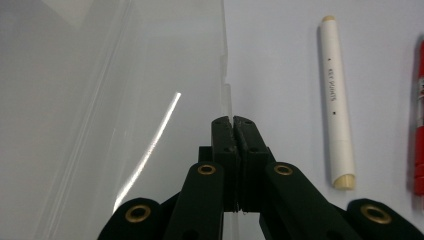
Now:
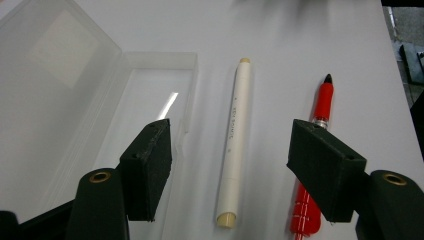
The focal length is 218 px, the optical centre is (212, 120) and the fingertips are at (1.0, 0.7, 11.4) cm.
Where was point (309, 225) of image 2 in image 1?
out of view
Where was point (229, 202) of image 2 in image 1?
[346, 164]
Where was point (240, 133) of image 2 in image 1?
[342, 95]
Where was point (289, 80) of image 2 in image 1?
[381, 38]
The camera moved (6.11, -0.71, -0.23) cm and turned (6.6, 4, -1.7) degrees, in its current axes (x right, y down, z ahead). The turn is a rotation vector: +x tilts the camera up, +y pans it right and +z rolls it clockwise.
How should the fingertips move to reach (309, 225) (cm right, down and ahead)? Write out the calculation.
Same point in image 1: out of view, so can't triangulate
Depth ~ 12.8 cm
Right of the camera ~ 5.8 cm
Down from the camera ~ 6.3 cm
From the fingertips = (right, down, depth) - fingertips = (5.8, 6.3, 12.8) - (1.0, 0.7, 11.4) = (4.8, 5.6, 1.4) cm
Between the fingers? no
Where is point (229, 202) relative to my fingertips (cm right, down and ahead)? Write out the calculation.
Same point in image 1: (346, 164)
Lens distortion: small
Without the rotation = (346, 164) rotated by (-6.6, -4, 1.7) degrees = (328, 192)
Disparity in x = 328 - 229 = 99 px
Pixels from centre = 328 - 212 = 116 px
Depth = (focal length * move right - pixels from centre * move ahead) / disparity = (218 * 6.11 - 116 * (-0.23)) / 99 = (1331.98 - (-26.68)) / 99 = 1358.66 / 99 = 13.7 cm
Right of the camera = (x - centre x) * depth / focal length = (229 - 212) * 13.7 / 218 = 1.1 cm
Down from the camera = (y - centre y) * depth / focal length = (202 - 120) * 13.7 / 218 = 5.2 cm
From the fingertips = (right, down, depth) - fingertips = (1.1, 5.2, 13.7) - (1.0, 0.7, 11.4) = (0.1, 4.5, 2.3) cm
Between the fingers? no
